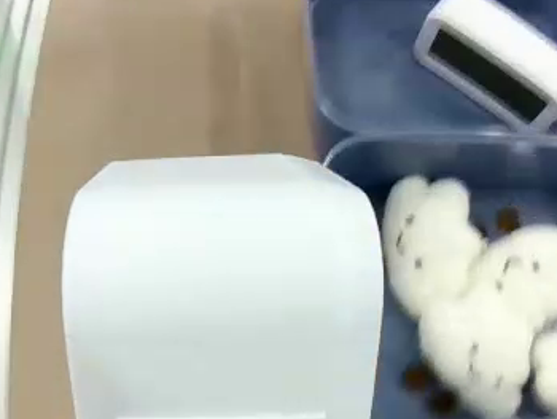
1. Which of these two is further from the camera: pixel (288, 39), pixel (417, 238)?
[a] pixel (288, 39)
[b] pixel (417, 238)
a
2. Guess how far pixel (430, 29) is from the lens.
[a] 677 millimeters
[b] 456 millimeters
b
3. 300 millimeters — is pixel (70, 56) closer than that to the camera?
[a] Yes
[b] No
b
